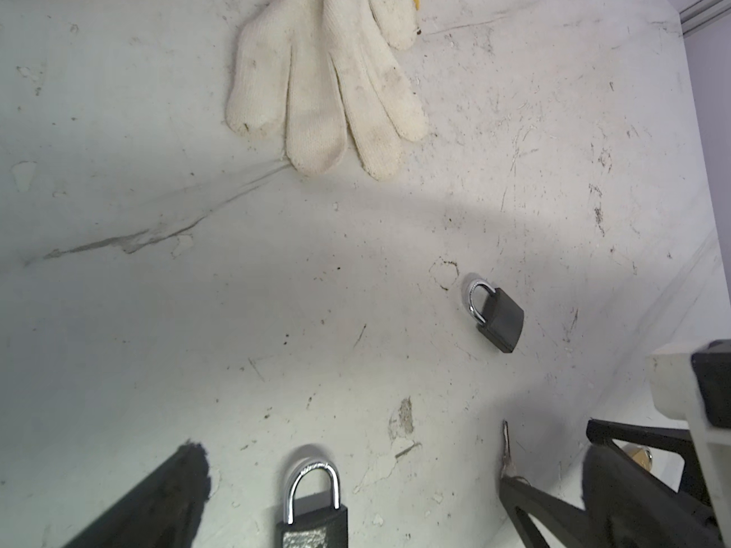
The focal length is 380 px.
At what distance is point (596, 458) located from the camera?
0.088m

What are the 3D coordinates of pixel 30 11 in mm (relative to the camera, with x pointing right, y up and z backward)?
(-130, 96, -155)

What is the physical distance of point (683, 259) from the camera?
44.3 cm

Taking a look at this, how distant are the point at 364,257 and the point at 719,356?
169 mm

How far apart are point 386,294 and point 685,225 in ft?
1.597

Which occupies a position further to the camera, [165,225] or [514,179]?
[514,179]

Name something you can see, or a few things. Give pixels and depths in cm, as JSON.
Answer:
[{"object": "small key", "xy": [507, 448], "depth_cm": 24.9}]

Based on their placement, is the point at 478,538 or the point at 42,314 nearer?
the point at 42,314

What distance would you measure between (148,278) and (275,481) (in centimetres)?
9.9

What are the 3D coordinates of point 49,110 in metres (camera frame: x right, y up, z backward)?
(-0.121, 0.059, -0.155)

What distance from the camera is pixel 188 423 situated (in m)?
0.165

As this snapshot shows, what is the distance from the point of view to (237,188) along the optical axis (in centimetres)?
18.6

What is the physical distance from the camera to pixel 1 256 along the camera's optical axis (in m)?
0.144

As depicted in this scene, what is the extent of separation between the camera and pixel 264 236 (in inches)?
7.44

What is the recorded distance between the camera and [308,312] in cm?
19.5

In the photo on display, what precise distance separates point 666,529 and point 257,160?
0.191 m

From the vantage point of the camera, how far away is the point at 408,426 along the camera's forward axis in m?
0.215

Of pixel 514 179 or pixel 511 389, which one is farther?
pixel 514 179
